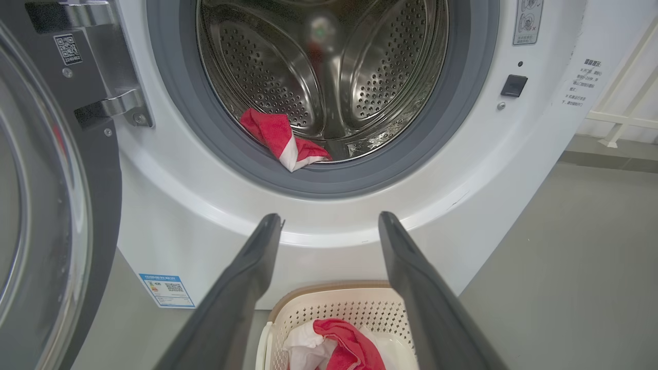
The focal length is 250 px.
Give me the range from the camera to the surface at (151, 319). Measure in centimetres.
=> ~47.6 cm
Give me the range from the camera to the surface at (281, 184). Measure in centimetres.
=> ~35.5 cm
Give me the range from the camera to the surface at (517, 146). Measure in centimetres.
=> ~29.6 cm
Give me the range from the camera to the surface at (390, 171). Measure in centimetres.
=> ~34.1 cm
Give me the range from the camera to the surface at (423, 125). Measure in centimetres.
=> ~33.1 cm
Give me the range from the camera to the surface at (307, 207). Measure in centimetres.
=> ~37.5 cm
